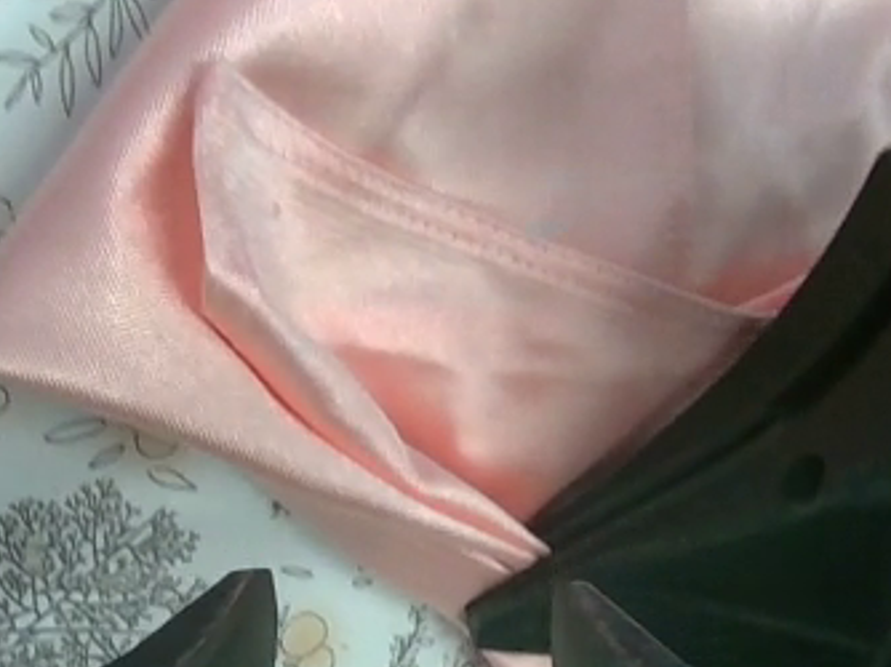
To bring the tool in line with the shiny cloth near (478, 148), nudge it right.
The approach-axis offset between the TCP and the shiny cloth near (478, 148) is 96mm.
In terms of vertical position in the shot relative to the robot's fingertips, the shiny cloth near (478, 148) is further up.
